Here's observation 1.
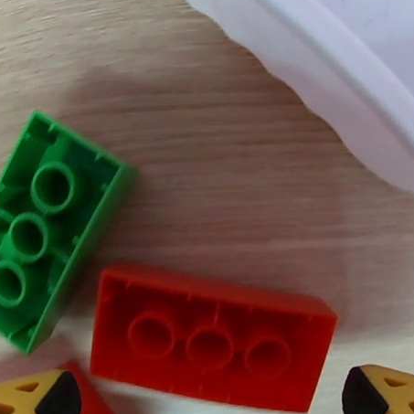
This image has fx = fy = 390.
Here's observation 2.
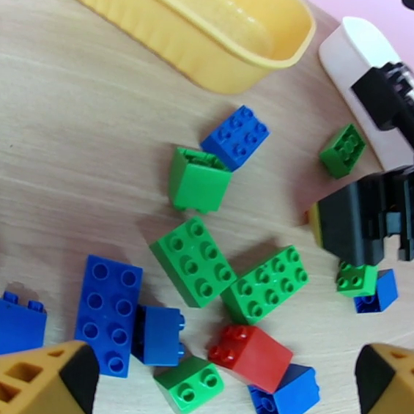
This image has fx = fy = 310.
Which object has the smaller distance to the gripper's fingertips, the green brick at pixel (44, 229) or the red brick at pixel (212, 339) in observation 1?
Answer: The red brick.
